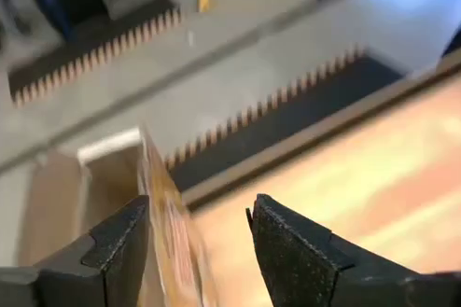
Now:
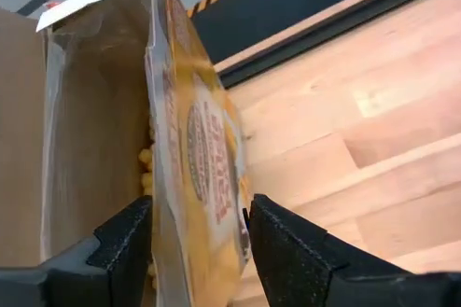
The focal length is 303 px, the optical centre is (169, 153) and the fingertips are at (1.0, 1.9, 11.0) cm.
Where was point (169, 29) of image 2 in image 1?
[151, 159]
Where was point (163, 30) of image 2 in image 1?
[148, 159]
